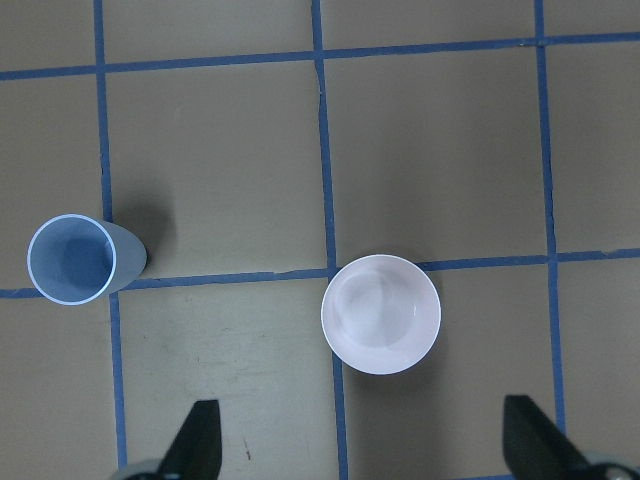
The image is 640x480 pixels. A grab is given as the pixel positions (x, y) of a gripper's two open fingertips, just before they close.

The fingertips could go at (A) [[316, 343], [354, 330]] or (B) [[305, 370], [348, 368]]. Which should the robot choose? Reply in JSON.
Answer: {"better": "A", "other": "finger_hits_object"}

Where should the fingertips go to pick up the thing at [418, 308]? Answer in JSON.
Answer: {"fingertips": [[398, 325], [447, 328]]}

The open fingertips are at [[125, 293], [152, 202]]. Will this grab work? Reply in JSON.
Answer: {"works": false, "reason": "slips"}

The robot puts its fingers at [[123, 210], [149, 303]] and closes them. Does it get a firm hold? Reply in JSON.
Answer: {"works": false, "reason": "slips"}

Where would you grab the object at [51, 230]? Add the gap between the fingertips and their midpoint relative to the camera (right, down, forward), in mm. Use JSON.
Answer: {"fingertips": [[73, 210], [90, 305]], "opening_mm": 90, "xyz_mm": [-230, 17, 436]}

